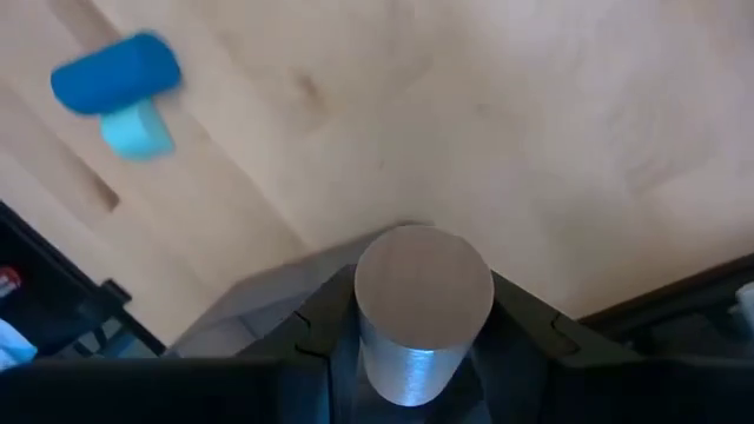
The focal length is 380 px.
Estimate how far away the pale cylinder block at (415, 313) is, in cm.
7.9
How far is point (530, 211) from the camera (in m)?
0.226
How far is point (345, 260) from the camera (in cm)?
26.5
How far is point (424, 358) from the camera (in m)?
0.076
